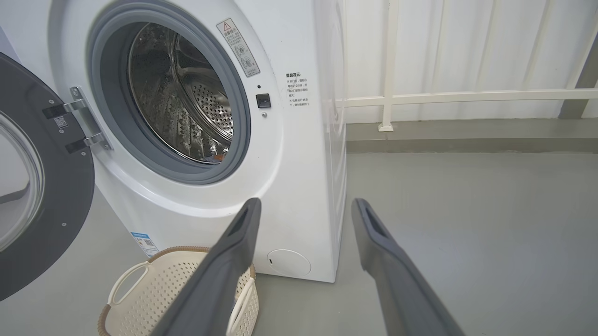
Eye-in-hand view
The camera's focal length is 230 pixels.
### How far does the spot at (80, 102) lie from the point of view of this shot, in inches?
17.1

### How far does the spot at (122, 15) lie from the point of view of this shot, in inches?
13.0

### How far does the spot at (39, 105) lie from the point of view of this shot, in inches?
14.9

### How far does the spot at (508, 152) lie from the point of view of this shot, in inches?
36.5

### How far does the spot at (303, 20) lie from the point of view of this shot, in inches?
10.8

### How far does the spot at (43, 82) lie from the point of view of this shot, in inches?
15.2

